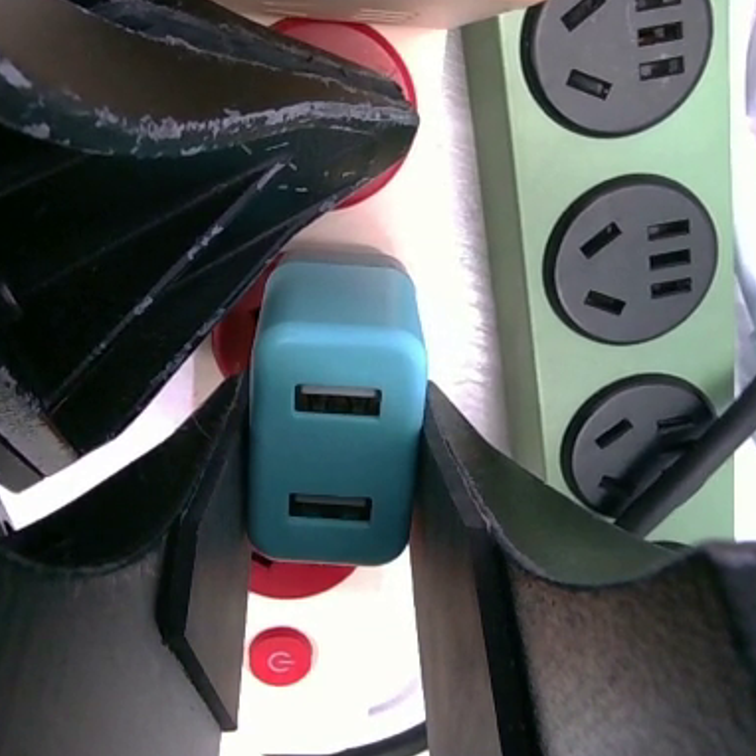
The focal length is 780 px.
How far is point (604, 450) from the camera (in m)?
0.18
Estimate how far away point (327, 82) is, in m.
0.12
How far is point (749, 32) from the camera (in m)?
0.17
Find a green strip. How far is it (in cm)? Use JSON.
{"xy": [632, 171], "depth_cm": 15.9}
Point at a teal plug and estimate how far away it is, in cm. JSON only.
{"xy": [337, 479], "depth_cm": 11.7}
